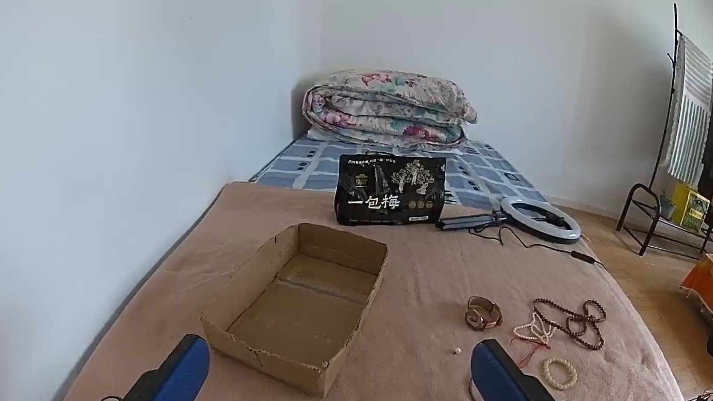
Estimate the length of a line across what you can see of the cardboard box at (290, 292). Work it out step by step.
Actual size: about 18.2 cm
Edge pixels: (239, 268), (359, 325)
Size in pixels = sqrt((359 - 239)^2 + (325 - 268)^2) = 133 px
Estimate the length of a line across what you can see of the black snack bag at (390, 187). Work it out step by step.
Actual size: about 14.7 cm
Edge pixels: (390, 154), (390, 223)
Size in pixels = 223 - 154 = 69 px
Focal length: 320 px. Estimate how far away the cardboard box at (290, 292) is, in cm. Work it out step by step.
Distance = focal length * actual size / size in pixels = 320 * 18.2 / 133 = 43.8 cm
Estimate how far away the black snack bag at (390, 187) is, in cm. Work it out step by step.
Distance = focal length * actual size / size in pixels = 320 * 14.7 / 69 = 68.2 cm
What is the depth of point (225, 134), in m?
0.728
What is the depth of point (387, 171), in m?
0.637
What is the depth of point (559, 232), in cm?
65.8
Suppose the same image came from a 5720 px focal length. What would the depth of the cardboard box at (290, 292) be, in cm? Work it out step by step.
Distance = focal length * actual size / size in pixels = 5720 * 18.2 / 133 = 782.7 cm
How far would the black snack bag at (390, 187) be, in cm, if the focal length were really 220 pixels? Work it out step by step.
Distance = focal length * actual size / size in pixels = 220 * 14.7 / 69 = 46.9 cm
